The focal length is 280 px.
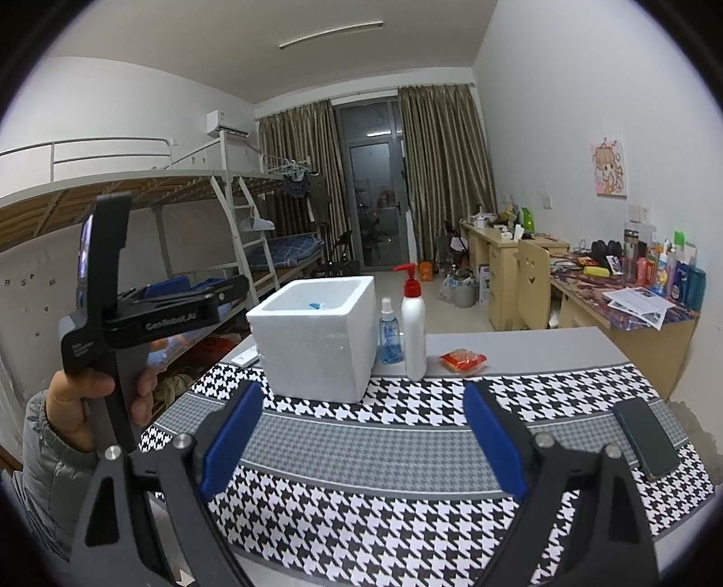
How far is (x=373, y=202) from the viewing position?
12.709 ft

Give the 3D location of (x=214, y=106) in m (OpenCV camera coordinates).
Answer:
(-1.960, -2.674, 2.549)

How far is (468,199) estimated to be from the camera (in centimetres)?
340.6

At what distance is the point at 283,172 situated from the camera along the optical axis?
3.00m

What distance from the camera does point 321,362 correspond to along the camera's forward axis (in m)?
0.41

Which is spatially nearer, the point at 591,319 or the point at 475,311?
the point at 591,319

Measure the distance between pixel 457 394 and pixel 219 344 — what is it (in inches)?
73.36

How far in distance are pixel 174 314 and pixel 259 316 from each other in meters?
0.27

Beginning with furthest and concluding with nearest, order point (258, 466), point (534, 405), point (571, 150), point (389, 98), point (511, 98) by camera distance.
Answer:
1. point (389, 98)
2. point (511, 98)
3. point (571, 150)
4. point (534, 405)
5. point (258, 466)

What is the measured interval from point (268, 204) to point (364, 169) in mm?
1576

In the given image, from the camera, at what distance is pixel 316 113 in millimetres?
3296

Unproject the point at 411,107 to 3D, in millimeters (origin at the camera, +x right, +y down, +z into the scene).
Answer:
(684, -2763, 3052)

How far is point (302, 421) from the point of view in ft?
1.32

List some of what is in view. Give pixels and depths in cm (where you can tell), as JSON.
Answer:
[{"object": "dark phone", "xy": [645, 438]}, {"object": "red-orange soft packet", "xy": [463, 361], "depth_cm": 46.0}, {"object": "small blue spray bottle", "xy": [390, 336], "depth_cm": 51.2}]

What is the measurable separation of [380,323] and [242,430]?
42.7 cm

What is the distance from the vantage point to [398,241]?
400.1 centimetres

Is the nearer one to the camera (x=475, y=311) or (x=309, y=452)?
(x=309, y=452)

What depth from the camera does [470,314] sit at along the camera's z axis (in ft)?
7.90
